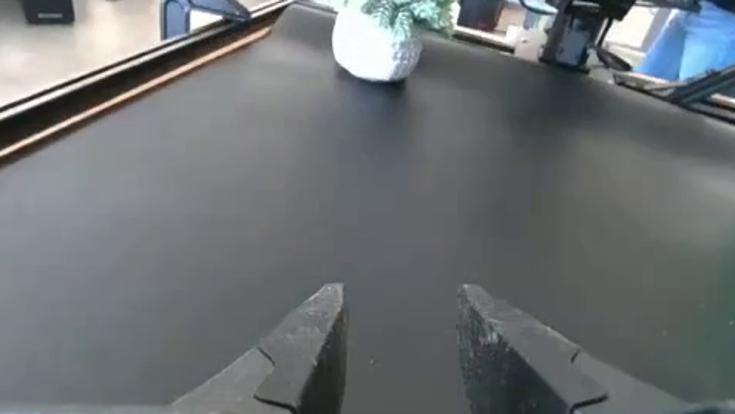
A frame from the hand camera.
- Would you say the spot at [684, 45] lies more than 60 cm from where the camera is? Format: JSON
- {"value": true}
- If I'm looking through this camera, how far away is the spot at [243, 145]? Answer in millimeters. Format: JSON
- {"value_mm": 372}
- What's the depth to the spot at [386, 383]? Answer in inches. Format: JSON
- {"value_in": 8.5}
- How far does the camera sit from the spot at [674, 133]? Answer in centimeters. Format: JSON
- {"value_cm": 54.7}
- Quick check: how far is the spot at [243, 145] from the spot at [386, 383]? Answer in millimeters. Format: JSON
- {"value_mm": 222}
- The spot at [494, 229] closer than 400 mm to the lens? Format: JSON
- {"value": true}
